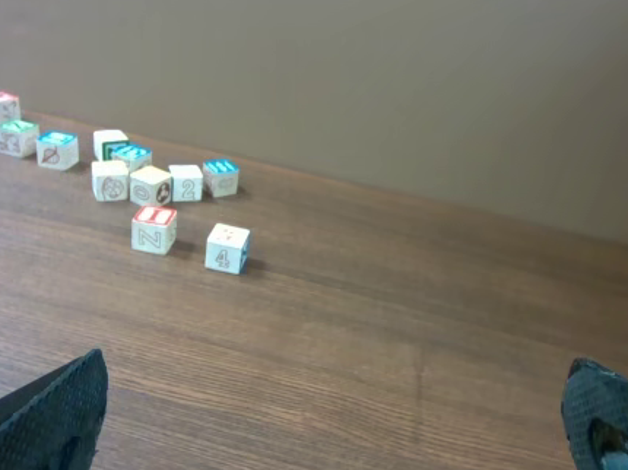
the cube @ column 228, row 240 grip opening - 3.4 cm.
lens-to-cube @ column 228, row 240 distance - 39.8 cm.
